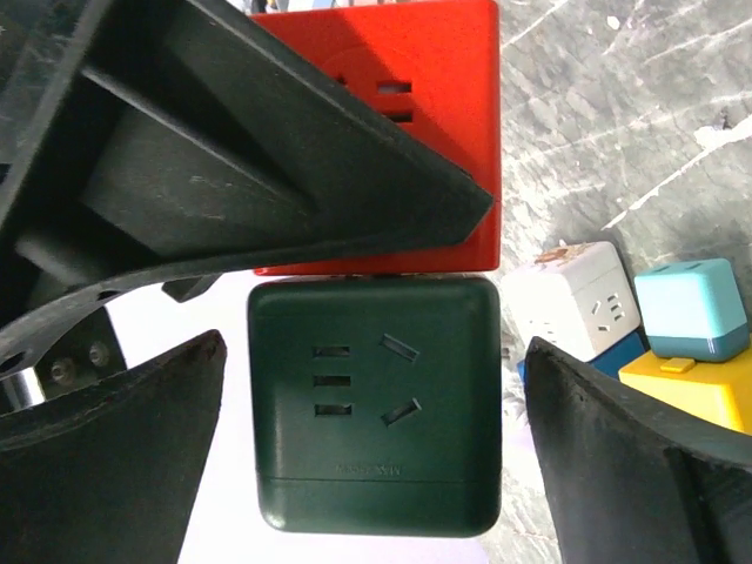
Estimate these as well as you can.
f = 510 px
The forward offset of the blue cube at pixel <692, 311> from the gripper's fingertips along the tool axis is 6 cm.
Measured left/right from the fingertips, the yellow cube at pixel <744, 394> sits 16 cm to the right.
Relative to the jaws, the side-to-side position of the white cube at pixel <568, 299> is 10 cm to the right.
Relative to the end effector, the blue cube at pixel <692, 311> falls on the right.
